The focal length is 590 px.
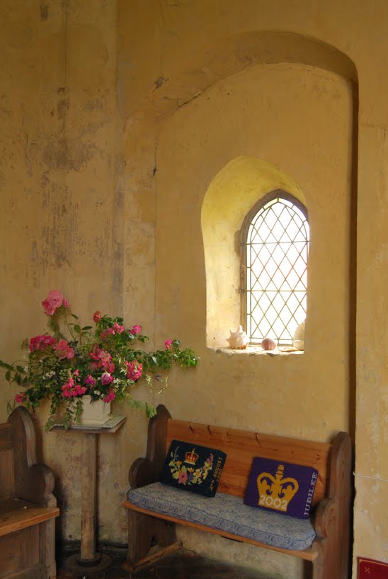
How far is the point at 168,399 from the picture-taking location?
4.96 meters

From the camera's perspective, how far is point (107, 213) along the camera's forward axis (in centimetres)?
489

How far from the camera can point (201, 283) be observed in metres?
4.84

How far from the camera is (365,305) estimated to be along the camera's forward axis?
3.69 m

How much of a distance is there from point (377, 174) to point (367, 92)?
1.71 ft

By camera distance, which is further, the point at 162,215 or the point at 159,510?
the point at 162,215

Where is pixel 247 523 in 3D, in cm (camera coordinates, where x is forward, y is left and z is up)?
(376, -34, -150)

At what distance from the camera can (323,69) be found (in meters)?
4.20

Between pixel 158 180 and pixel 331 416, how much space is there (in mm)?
2418

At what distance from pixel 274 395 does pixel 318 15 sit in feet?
8.70

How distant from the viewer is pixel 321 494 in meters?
3.96

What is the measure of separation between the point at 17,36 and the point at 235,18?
1848 mm

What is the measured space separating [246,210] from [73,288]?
1608 millimetres

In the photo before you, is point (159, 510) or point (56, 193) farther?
point (56, 193)

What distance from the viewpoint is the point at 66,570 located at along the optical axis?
4.42m

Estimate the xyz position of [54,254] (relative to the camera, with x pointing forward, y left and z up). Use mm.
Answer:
(4915, 1150, 291)

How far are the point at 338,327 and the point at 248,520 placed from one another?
55.8 inches

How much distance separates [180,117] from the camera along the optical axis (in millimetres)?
4996

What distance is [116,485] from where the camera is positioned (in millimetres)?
4936

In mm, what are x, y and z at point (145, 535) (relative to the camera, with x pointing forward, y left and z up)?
(4491, 369, -1875)
